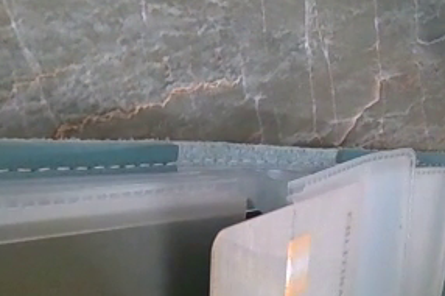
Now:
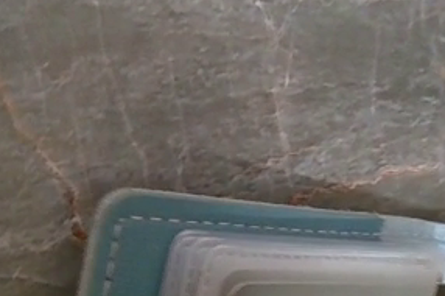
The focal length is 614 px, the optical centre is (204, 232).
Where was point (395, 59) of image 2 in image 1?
out of view
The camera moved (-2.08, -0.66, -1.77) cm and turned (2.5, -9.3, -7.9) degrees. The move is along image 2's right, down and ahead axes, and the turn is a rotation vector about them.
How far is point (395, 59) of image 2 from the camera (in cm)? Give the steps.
Same point in image 1: out of view, so can't triangulate
Estimated depth: about 11.3 cm
